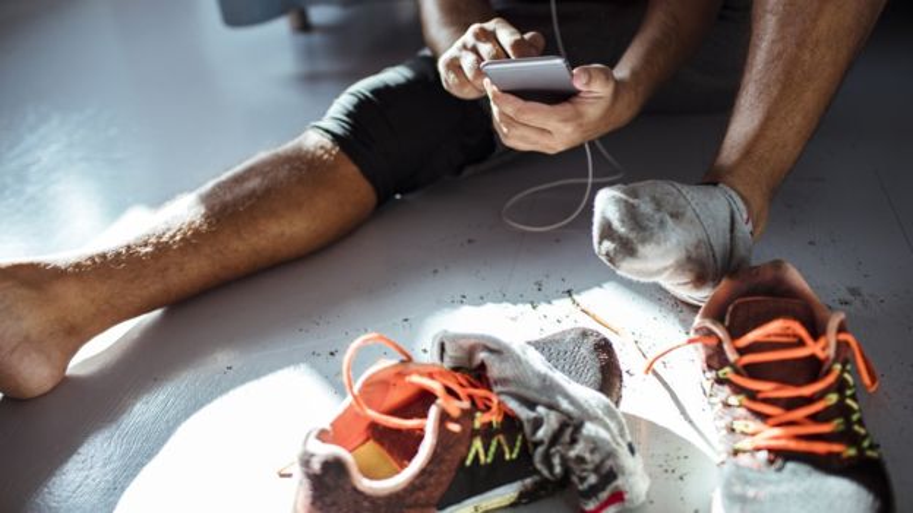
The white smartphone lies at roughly 1.33 meters from the camera.
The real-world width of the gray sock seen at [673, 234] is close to 0.10 meters.
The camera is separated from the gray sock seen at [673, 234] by 1.24 meters.
